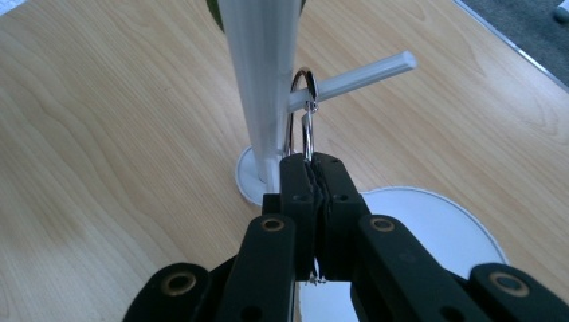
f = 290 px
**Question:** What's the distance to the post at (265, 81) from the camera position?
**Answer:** 3.7 in

